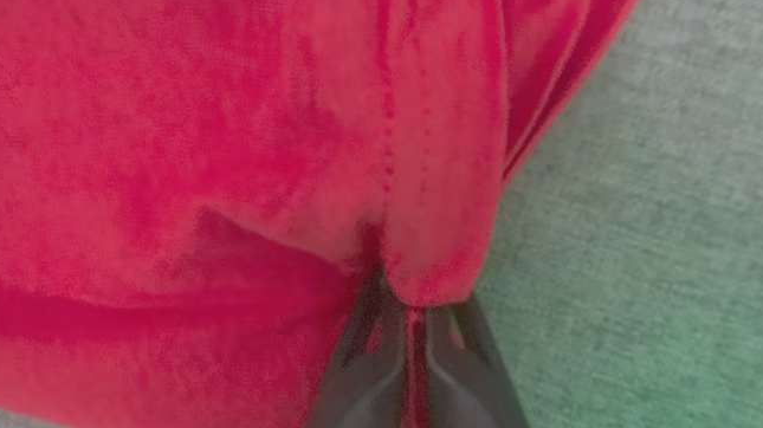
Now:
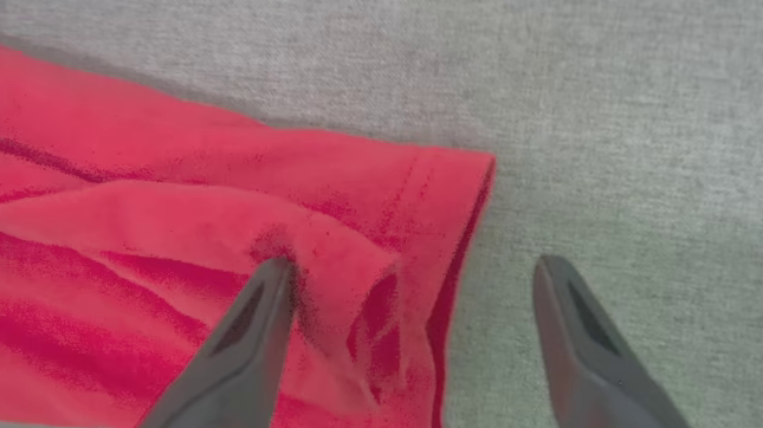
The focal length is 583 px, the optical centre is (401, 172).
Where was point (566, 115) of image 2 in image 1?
out of view
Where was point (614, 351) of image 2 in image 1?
on the gripper
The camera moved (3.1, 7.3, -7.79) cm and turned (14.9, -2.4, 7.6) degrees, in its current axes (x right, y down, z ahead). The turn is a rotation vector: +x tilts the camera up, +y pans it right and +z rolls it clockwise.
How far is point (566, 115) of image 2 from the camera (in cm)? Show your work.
Match in image 1: out of view, so can't triangulate
Estimated depth ~ 15.1 cm
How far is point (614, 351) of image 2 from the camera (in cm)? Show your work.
Match in image 1: it moves with the camera, so can't triangulate
Estimated depth ~ 8.3 cm
